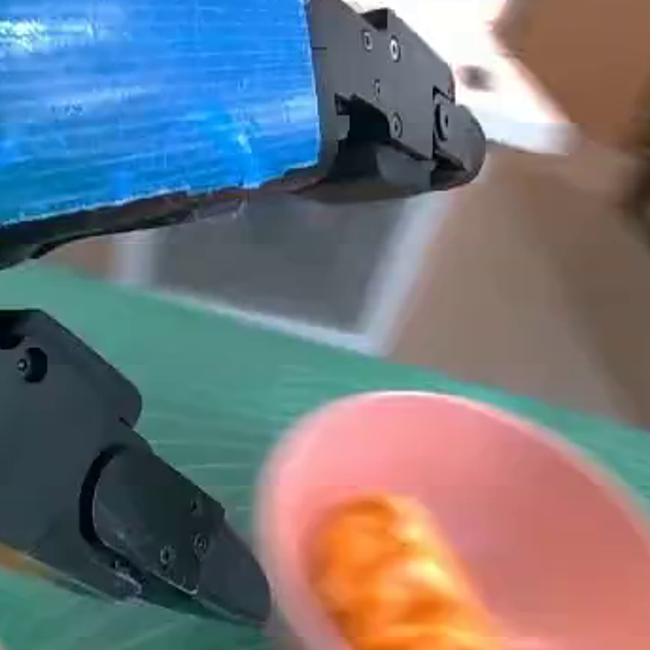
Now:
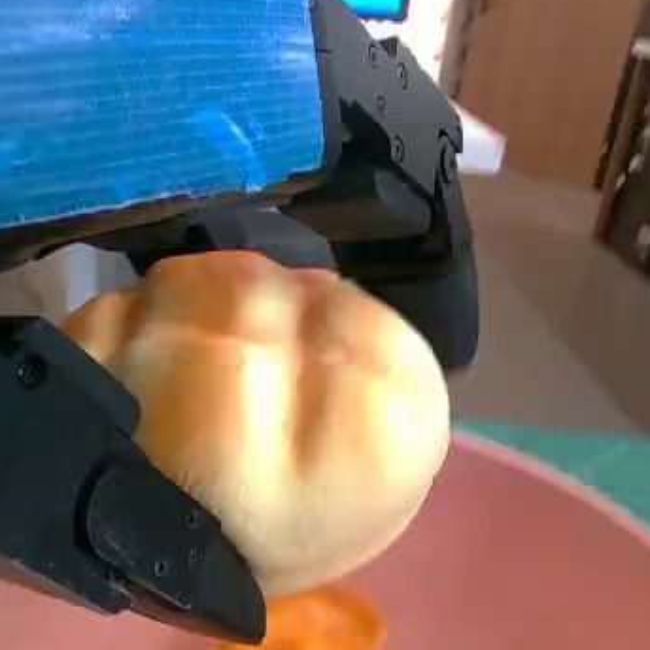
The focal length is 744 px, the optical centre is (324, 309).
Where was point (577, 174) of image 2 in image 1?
[612, 137]
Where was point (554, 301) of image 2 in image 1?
[567, 261]
